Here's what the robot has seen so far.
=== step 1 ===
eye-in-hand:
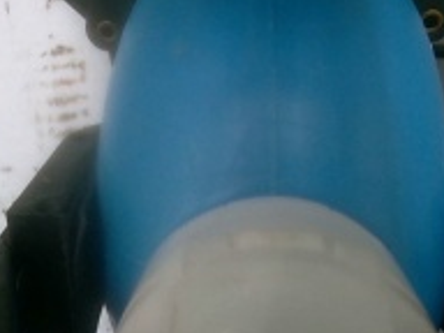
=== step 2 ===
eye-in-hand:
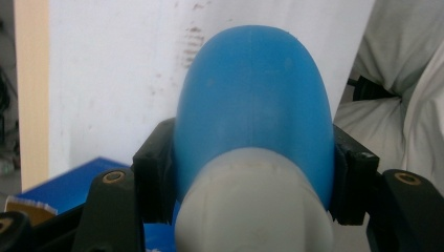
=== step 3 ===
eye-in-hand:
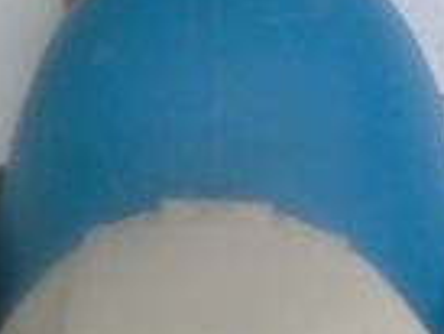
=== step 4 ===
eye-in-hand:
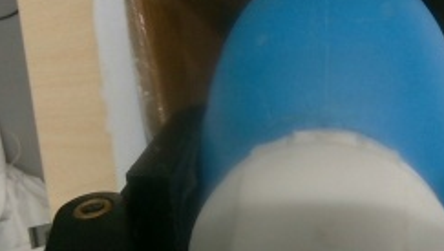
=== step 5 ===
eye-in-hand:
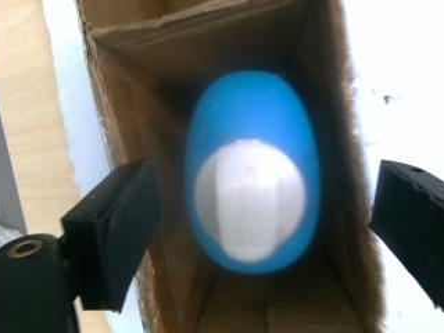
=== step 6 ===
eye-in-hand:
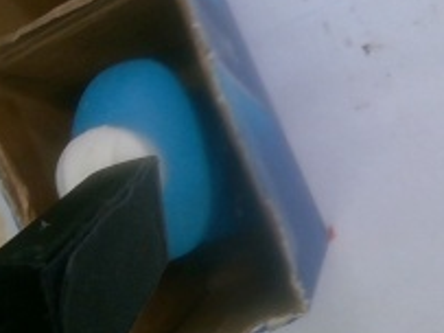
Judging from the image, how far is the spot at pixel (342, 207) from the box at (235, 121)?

About 17.8 cm

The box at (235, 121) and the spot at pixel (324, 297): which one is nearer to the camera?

The box at (235, 121)

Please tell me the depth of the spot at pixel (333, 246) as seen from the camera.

About 33.7 cm

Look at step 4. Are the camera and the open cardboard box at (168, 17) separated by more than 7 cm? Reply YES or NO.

YES

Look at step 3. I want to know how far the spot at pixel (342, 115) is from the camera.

About 7.8 cm

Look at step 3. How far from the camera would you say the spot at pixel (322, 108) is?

About 7.8 cm

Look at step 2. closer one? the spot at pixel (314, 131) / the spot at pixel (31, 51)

The spot at pixel (314, 131)

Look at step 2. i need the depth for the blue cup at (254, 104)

About 7.5 cm

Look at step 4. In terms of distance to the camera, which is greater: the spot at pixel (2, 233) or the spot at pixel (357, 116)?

The spot at pixel (2, 233)

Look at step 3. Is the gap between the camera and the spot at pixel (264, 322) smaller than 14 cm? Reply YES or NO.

YES

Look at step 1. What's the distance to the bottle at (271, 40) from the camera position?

About 6.9 cm

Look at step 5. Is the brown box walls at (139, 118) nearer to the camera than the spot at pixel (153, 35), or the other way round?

The spot at pixel (153, 35)

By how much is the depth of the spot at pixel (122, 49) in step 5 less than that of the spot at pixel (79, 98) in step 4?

21.1 cm

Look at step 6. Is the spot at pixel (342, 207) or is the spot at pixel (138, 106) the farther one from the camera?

The spot at pixel (342, 207)

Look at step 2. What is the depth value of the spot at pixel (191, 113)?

About 8.2 cm

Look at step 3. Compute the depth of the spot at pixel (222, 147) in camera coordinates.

About 7.4 cm

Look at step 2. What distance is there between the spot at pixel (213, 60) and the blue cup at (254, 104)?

About 2.4 cm

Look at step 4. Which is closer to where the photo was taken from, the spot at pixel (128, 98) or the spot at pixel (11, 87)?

The spot at pixel (128, 98)

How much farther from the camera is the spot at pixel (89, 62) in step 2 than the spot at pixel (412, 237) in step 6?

7.4 cm

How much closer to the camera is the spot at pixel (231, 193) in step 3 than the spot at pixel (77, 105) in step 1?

26.7 cm

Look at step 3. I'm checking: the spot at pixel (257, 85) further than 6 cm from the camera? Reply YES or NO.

YES

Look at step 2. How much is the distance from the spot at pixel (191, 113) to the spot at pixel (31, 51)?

About 49.9 cm

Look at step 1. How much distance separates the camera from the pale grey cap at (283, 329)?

About 5.2 cm

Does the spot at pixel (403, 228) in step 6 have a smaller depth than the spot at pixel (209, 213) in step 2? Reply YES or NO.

NO

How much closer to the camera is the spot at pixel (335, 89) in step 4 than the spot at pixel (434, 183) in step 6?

24.6 cm

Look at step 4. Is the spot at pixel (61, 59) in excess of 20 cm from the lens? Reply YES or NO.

YES

